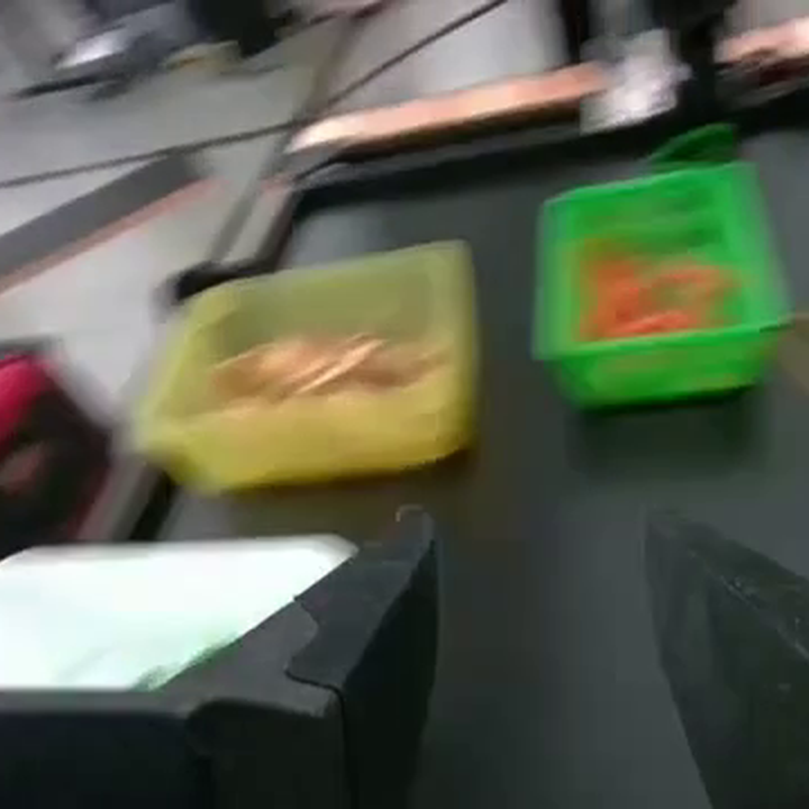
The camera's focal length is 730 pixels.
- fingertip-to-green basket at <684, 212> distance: 40.6 centimeters
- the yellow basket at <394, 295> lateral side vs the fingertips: left
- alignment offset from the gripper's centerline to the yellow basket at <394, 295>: left: 6.6 centimeters / down: 3.5 centimeters
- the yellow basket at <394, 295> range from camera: 47.0 centimeters
